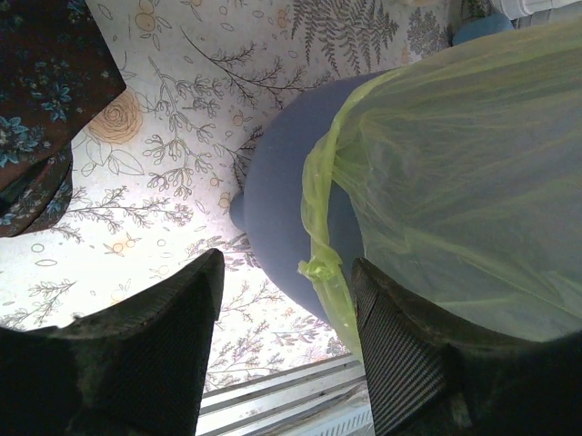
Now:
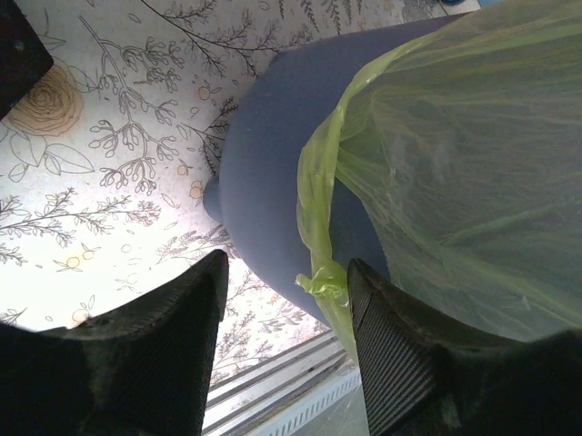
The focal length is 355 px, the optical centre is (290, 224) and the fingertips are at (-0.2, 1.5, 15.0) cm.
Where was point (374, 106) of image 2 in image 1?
[363, 123]
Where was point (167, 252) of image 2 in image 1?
[195, 251]
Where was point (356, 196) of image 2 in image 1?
[344, 191]
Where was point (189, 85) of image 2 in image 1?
[226, 113]
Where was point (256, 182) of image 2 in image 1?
[272, 189]
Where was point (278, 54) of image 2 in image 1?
[302, 92]
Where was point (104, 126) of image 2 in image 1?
[155, 140]
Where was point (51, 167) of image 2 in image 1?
[112, 167]
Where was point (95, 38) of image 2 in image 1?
[158, 73]
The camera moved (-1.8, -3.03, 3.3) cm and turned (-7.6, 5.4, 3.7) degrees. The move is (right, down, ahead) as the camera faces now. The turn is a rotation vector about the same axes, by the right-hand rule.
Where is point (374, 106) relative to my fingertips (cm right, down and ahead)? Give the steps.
Match in image 1: (363, 123)
Lens distortion: small
With the camera's turn undone = (363, 123) rotated by (7.6, -5.4, -3.7) degrees = (323, 68)
Shift in x = 323 - 374 = -51 px
Pixels from centre = 323 - 290 = 33 px
Depth = (focal length × move right - pixels from centre × move ahead) / shift = (355 × (-1.8) - 33 × 3.3) / (-51) = (-639 - 108.9) / (-51) = -747.9 / (-51) = 14.7 cm
Right of the camera = (x - centre x) × depth / focal length = (374 - 290) × 14.7 / 355 = 3.5 cm
Down from the camera = (y - centre y) × depth / focal length = (106 - 224) × 14.7 / 355 = -4.9 cm
From the fingertips = (right, down, depth) - fingertips = (3.5, -4.9, 14.7) - (-0.2, 1.5, 15.0) = (3.7, -6.4, -0.3) cm
Between the fingers? no
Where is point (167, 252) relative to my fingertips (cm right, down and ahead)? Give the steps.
Match in image 1: (195, 251)
Lens distortion: small
With the camera's turn undone = (195, 251) rotated by (7.6, -5.4, -3.7) degrees = (159, 211)
Shift in y = 211 - 252 = -41 px
Pixels from centre = 211 - 224 = -13 px
Depth = (focal length × move down - pixels from centre × move ahead) / shift = (355 × (-3.03) - (-13) × 3.3) / (-41) = (-1075.65 - (-42.9)) / (-41) = -1032.75 / (-41) = 25.2 cm
Right of the camera = (x - centre x) × depth / focal length = (167 - 290) × 25.2 / 355 = -8.7 cm
Down from the camera = (y - centre y) × depth / focal length = (252 - 224) × 25.2 / 355 = 2.0 cm
From the fingertips = (right, down, depth) - fingertips = (-8.7, 2.0, 25.2) - (-0.2, 1.5, 15.0) = (-8.5, 0.5, 10.2) cm
Between the fingers? no
